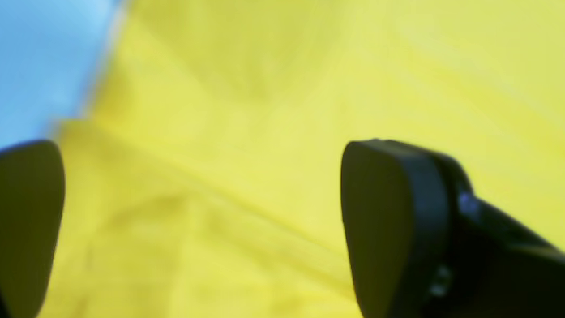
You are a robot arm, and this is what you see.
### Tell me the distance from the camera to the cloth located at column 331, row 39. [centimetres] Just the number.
26.3

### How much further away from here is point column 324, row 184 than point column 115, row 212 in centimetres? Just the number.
5.3

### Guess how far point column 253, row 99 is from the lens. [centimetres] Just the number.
23.0

